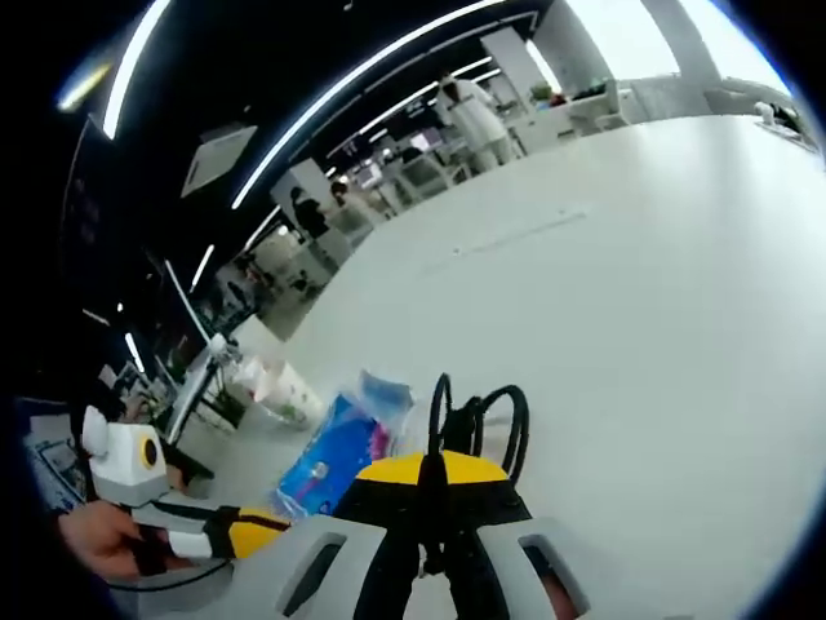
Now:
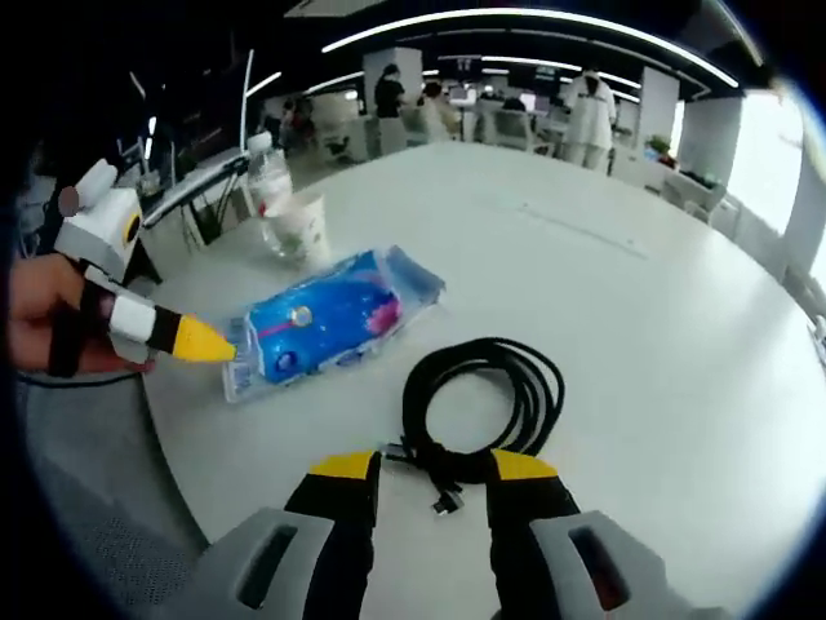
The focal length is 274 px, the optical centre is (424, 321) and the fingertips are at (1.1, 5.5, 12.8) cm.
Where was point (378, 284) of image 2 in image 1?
[360, 417]
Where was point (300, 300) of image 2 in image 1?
[314, 458]
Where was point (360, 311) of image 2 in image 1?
[361, 444]
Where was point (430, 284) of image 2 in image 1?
[400, 393]
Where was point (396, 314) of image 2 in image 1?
[384, 434]
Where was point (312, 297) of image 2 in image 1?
[321, 451]
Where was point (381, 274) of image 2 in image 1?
[358, 407]
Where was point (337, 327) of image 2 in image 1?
[348, 466]
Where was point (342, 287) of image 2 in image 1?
[336, 432]
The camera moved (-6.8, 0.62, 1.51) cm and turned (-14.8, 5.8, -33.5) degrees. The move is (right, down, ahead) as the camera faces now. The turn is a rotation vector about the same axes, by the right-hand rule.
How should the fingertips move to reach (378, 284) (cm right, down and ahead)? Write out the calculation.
Match in image 1: (360, 417)
Lens distortion: too large to triangulate
Depth by eye ≈ 23.6 cm
Right of the camera = (x - centre x) × depth / focal length = (378 - 424) × 23.6 / 274 = -4.0 cm
Down from the camera = (y - centre y) × depth / focal length = (284 - 321) × 23.6 / 274 = -3.2 cm
From the fingertips = (right, down, depth) - fingertips = (-4.0, -3.2, 23.6) - (1.1, 5.5, 12.8) = (-5.1, -8.7, 10.8) cm
Between the fingers? no
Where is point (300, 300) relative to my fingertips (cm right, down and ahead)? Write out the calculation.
Match in image 1: (314, 458)
Lens distortion: too large to triangulate
Depth by eye ≈ 22.5 cm
Right of the camera ≈ -11.1 cm
Down from the camera ≈ -1.9 cm
From the fingertips = (right, down, depth) - fingertips = (-11.1, -1.9, 22.5) - (1.1, 5.5, 12.8) = (-12.2, -7.4, 9.7) cm
Between the fingers? no
